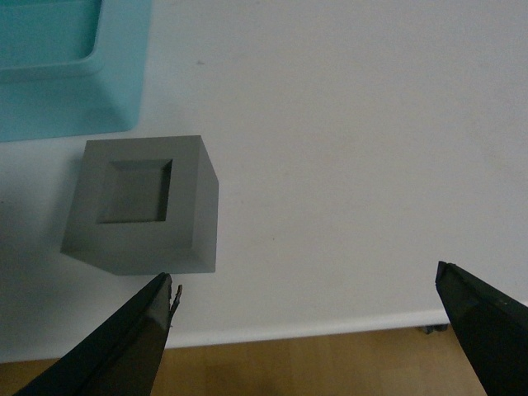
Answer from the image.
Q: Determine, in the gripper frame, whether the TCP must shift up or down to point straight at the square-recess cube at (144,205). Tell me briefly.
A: Move down.
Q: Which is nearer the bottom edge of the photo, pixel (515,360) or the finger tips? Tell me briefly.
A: Pixel (515,360) is nearer the bottom of the photo than the finger tips.
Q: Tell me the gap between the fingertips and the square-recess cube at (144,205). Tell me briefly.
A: The gap is 173 mm.
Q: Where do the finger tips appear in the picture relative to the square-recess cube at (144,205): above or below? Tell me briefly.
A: The finger tips appear below the square-recess cube at (144,205) in the picture.
